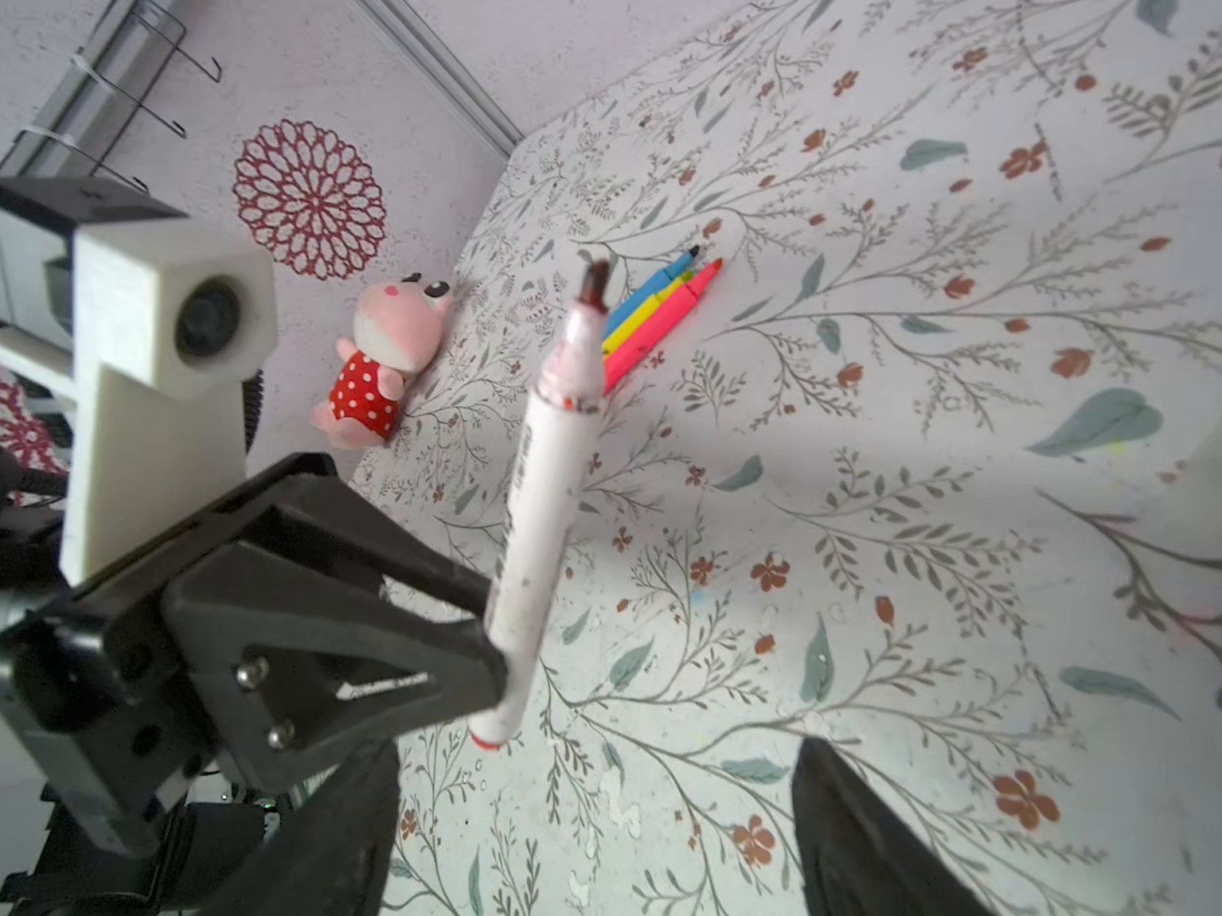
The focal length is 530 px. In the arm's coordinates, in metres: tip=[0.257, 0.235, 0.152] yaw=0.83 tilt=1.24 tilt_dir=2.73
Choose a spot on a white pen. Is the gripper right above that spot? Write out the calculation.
White pen: pixel (561, 429)
Going straight down, the gripper lands at: (876, 823)
Offset right in the picture: about 0.014 m, ignoring height (the point only appears left of the landing spot because of the viewpoint)
Offset up in the picture: about 0.051 m
Picture right, in the arm's axes = (cos(yaw), sin(yaw)) = (cos(0.83), sin(0.83)) = (0.675, 0.738)
Picture up, in the arm's axes = (-sin(yaw), cos(yaw)) = (-0.738, 0.675)
Move = offset right * picture right + offset up * picture up = 0.014 * (0.675, 0.738) + 0.051 * (-0.738, 0.675) = (-0.028, 0.045) m
Goal = tip + move = (0.257, 0.235) + (-0.028, 0.045) = (0.229, 0.280) m
Length of the move = sqrt((-0.028)^2 + 0.045^2) = 0.053 m
Lined up (within 0.02 m)? 0.053 >= 0.02, so no
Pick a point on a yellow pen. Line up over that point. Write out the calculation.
Yellow pen: pixel (640, 316)
Going straight down, the gripper lands at: (876, 823)
Offset right in the picture: about -0.059 m
Offset up in the picture: about 0.271 m
Picture right, in the arm's axes = (cos(yaw), sin(yaw)) = (cos(0.83), sin(0.83)) = (0.675, 0.738)
Picture up, in the arm's axes = (-sin(yaw), cos(yaw)) = (-0.738, 0.675)
Move = offset right * picture right + offset up * picture up = -0.059 * (0.675, 0.738) + 0.271 * (-0.738, 0.675) = (-0.240, 0.139) m
Goal = tip + move = (0.257, 0.235) + (-0.240, 0.139) = (0.017, 0.374) m
Length of the move = sqrt((-0.240)^2 + 0.139^2) = 0.277 m
Lined up to begin with (within 0.02 m)? 0.277 >= 0.02, so no
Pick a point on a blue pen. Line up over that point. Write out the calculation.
Blue pen: pixel (677, 267)
Going straight down, the gripper lands at: (876, 823)
Offset right in the picture: about -0.027 m
Offset up in the picture: about 0.291 m
Picture right, in the arm's axes = (cos(yaw), sin(yaw)) = (cos(0.83), sin(0.83)) = (0.675, 0.738)
Picture up, in the arm's axes = (-sin(yaw), cos(yaw)) = (-0.738, 0.675)
Move = offset right * picture right + offset up * picture up = -0.027 * (0.675, 0.738) + 0.291 * (-0.738, 0.675) = (-0.233, 0.176) m
Goal = tip + move = (0.257, 0.235) + (-0.233, 0.176) = (0.024, 0.411) m
Length of the move = sqrt((-0.233)^2 + 0.176^2) = 0.292 m
Lined up to begin with (within 0.02 m)? 0.292 >= 0.02, so no
